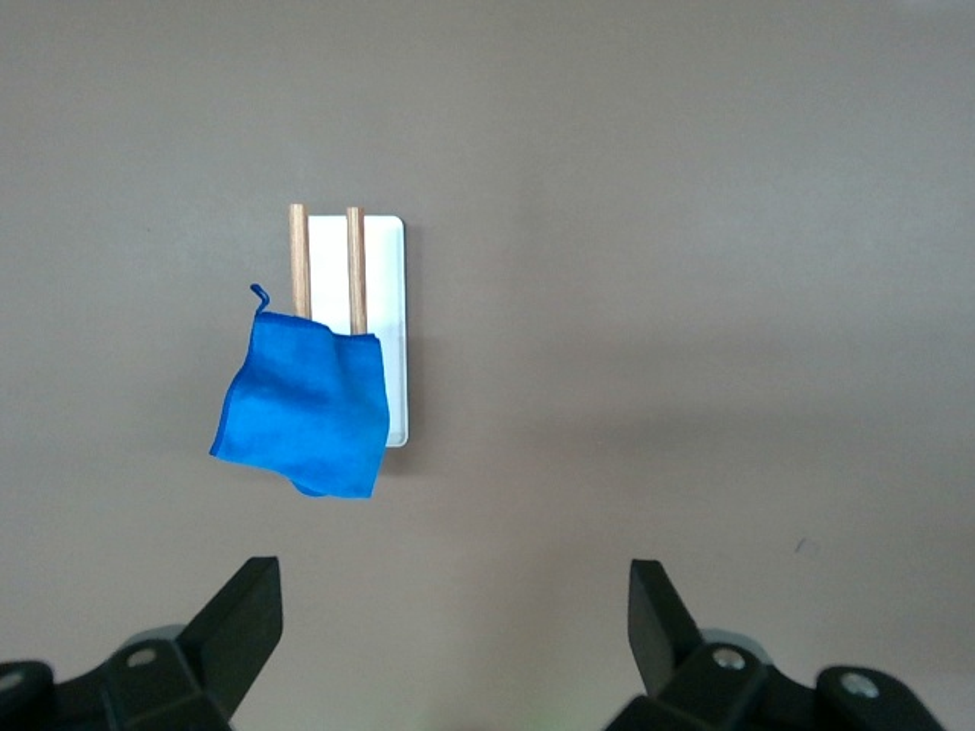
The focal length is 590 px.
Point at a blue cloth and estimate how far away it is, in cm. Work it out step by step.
Pixel: (306, 410)
Opposite edges: (235, 378), (388, 416)
Apparent size = √((388 − 235)² + (416 − 378)²) = 158 px
Real size ≈ 13.1 cm
Distance from the camera = focal length × real size ÷ apparent size = 590 × 13.1 ÷ 158 = 48.9 cm
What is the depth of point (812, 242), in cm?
62.5
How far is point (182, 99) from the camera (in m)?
0.58
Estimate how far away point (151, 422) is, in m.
0.63
